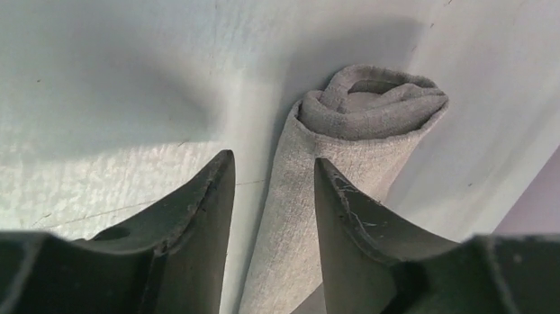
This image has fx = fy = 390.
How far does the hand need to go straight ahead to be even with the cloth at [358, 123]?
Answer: 0.8 inches
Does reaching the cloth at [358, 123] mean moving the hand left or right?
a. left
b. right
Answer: b
